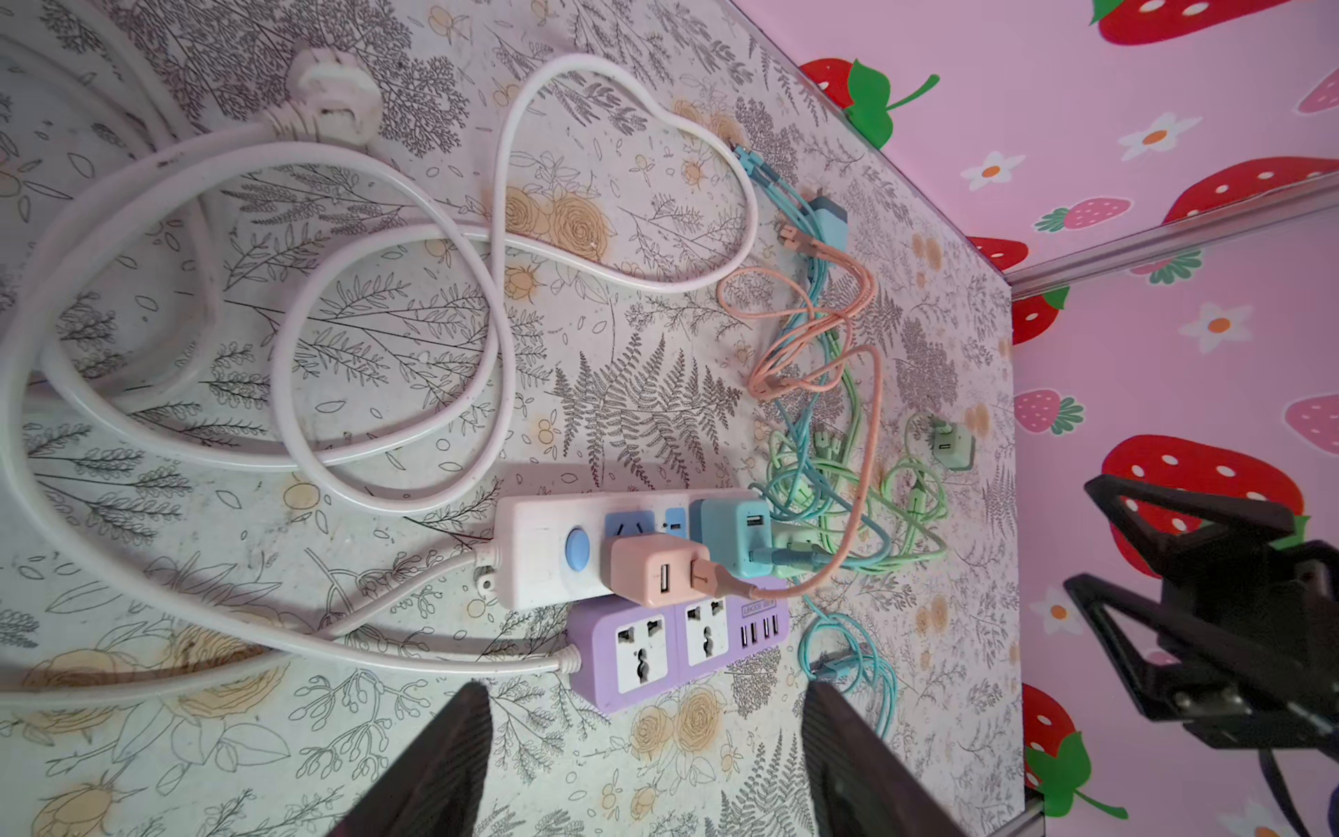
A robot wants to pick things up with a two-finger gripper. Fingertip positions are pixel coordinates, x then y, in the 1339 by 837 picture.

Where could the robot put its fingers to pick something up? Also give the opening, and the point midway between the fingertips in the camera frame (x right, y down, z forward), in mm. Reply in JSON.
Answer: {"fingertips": [[804, 338], [831, 402]], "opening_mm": 53, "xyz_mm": [128, -48, 354]}

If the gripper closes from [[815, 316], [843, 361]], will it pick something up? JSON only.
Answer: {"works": false, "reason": "blocked"}

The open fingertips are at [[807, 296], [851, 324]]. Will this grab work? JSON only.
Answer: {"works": true}

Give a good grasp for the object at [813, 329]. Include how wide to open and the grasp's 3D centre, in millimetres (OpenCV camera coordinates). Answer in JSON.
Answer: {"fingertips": [[822, 282], [843, 333]], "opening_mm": 42, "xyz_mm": [144, -96, 366]}

